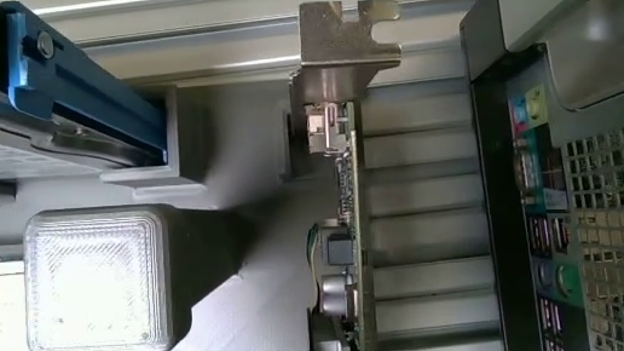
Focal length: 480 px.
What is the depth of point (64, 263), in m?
0.089
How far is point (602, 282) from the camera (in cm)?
16.0
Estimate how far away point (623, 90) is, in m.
0.139
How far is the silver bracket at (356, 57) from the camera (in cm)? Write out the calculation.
True size ≈ 2.3 cm
Edges: (301, 60), (400, 56)
Size in the image = sqrt((400 - 301)^2 + (60 - 56)^2) = 99 px
Depth = focal length * true size / size in the image = 480 * 2.3 / 99 = 11.2 cm
